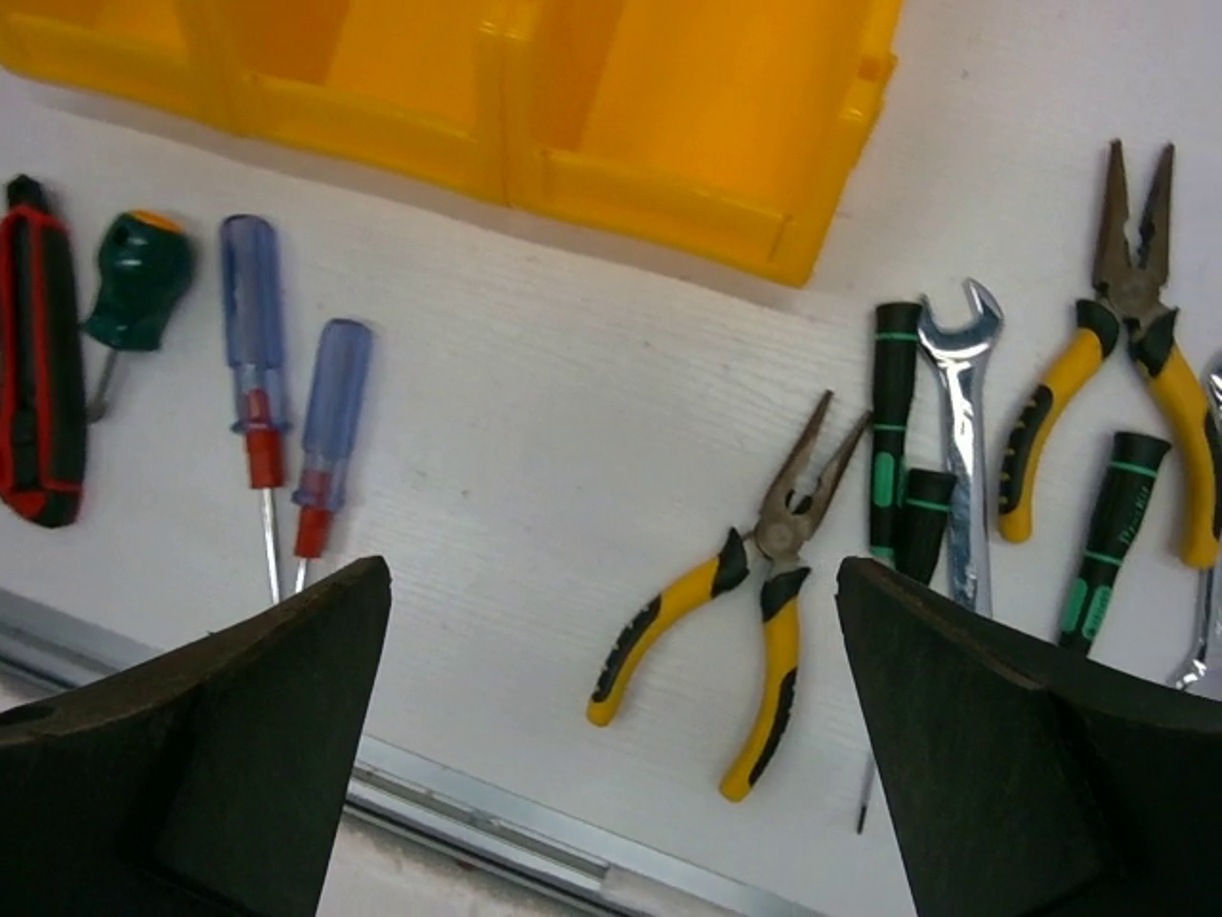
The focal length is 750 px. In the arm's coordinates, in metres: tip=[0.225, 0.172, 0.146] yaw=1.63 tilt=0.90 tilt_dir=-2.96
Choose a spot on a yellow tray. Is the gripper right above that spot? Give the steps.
Yellow tray: pixel (697, 125)
Where the gripper would land: (674, 537)
Gap right in the image ~ 0.013 m
Gap up in the image ~ 0.169 m
Image right, in the arm's axes = (cos(yaw), sin(yaw)) = (cos(1.63), sin(1.63)) = (-0.059, 0.998)
Image up, in the arm's axes = (-sin(yaw), cos(yaw)) = (-0.998, -0.059)
Move = gap right * image right + gap up * image up = 0.013 * (-0.059, 0.998) + 0.169 * (-0.998, -0.059) = (-0.169, 0.003) m
Goal = tip + move = (0.225, 0.172) + (-0.169, 0.003) = (0.056, 0.175) m
Length of the move = sqrt((-0.169)**2 + 0.003**2) = 0.169 m
Lined up (within 0.02 m)? 0.169 >= 0.02, so no
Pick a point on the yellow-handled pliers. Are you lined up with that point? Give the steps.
Yellow-handled pliers: pixel (791, 516)
Where the gripper would land: (674, 537)
Gap right in the image ~ 0.047 m
Gap up in the image ~ 0.009 m
Image right, in the arm's axes = (cos(yaw), sin(yaw)) = (cos(1.63), sin(1.63)) = (-0.059, 0.998)
Image up, in the arm's axes = (-sin(yaw), cos(yaw)) = (-0.998, -0.059)
Move = gap right * image right + gap up * image up = 0.047 * (-0.059, 0.998) + 0.009 * (-0.998, -0.059) = (-0.012, 0.046) m
Goal = tip + move = (0.225, 0.172) + (-0.012, 0.046) = (0.213, 0.218) m
Length of the move = sqrt((-0.012)**2 + 0.046**2) = 0.048 m
Lined up (within 0.02 m)? 0.048 >= 0.02, so no
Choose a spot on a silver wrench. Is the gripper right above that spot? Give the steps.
Silver wrench: pixel (957, 352)
Where the gripper would land: (674, 537)
Gap right in the image ~ 0.112 m
Gap up in the image ~ 0.072 m
Image right, in the arm's axes = (cos(yaw), sin(yaw)) = (cos(1.63), sin(1.63)) = (-0.059, 0.998)
Image up, in the arm's axes = (-sin(yaw), cos(yaw)) = (-0.998, -0.059)
Move = gap right * image right + gap up * image up = 0.112 * (-0.059, 0.998) + 0.072 * (-0.998, -0.059) = (-0.078, 0.108) m
Goal = tip + move = (0.225, 0.172) + (-0.078, 0.108) = (0.147, 0.280) m
Length of the move = sqrt((-0.078)**2 + 0.108**2) = 0.133 m
Lined up (within 0.02 m)? 0.133 >= 0.02, so no
